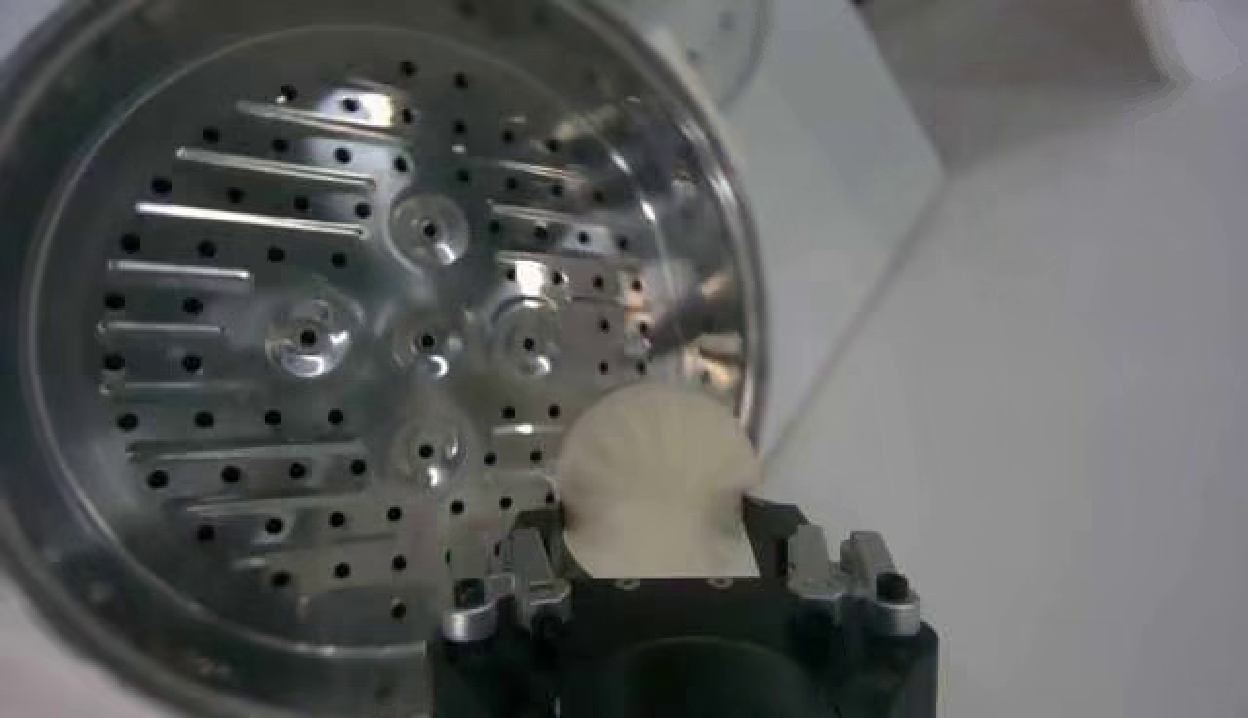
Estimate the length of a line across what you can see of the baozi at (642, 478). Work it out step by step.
Real span ≈ 7.4 cm
Endpoints: (558, 478), (757, 478)
Span in pixels = 757 − 558 = 199 px
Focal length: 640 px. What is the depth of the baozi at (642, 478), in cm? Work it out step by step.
Distance = focal length × real span ÷ span in pixels = 640 × 7.4 ÷ 199 = 23.8 cm
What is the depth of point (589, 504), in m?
0.239
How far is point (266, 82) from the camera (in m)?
0.267
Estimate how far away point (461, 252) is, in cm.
30.8
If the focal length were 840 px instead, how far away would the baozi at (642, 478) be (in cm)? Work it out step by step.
Distance = focal length × real span ÷ span in pixels = 840 × 7.4 ÷ 199 = 31.2 cm
